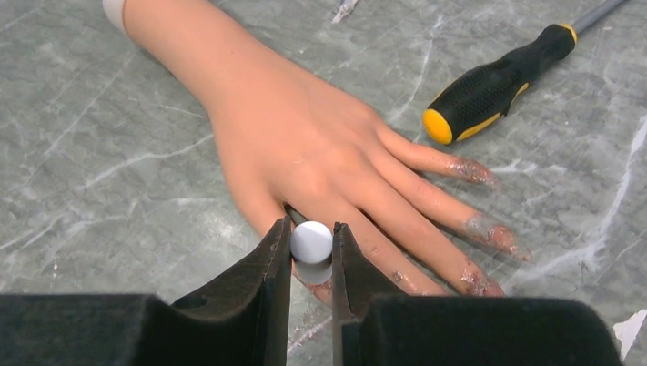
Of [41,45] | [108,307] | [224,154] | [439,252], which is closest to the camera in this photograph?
[108,307]

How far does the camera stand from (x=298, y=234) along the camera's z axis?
137 mm

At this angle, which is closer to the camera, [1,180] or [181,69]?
[181,69]

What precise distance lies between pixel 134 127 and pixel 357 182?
5.64 inches

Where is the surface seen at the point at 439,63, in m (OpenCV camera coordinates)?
(0.070, -0.072, 0.237)

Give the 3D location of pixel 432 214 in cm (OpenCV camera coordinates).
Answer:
(5.4, 1.5, 19.4)

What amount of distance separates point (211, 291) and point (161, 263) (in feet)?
0.477

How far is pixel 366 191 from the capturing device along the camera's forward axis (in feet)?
0.616

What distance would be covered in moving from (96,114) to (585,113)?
29.0 centimetres

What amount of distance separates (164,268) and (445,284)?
14.5cm

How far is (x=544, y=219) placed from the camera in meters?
0.204

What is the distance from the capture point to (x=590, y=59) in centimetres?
23.1

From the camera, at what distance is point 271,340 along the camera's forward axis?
9.4 centimetres

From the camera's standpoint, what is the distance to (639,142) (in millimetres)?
213

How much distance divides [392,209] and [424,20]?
0.134 metres

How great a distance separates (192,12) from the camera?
8.29 inches

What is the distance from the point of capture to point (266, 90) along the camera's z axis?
0.199m

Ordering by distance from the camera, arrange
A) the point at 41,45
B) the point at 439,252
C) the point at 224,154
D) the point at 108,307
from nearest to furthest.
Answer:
1. the point at 108,307
2. the point at 439,252
3. the point at 224,154
4. the point at 41,45

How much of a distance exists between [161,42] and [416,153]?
0.487 feet

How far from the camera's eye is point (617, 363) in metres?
0.030

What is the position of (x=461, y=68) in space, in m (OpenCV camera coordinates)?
(0.083, -0.069, 0.235)

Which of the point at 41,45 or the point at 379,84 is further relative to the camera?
the point at 41,45
